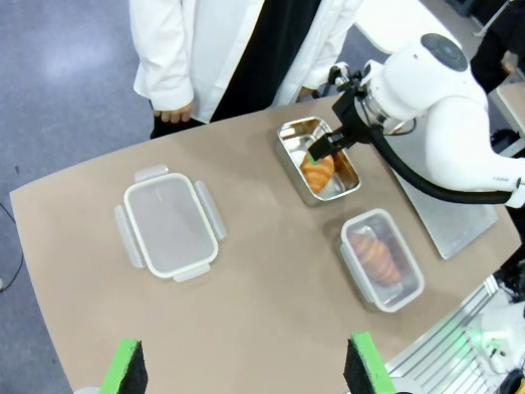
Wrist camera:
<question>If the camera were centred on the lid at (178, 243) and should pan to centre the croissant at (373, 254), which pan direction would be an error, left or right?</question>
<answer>Left.</answer>
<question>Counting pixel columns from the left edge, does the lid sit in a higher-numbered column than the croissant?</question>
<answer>No.</answer>
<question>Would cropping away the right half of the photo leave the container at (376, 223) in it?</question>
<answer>No.</answer>
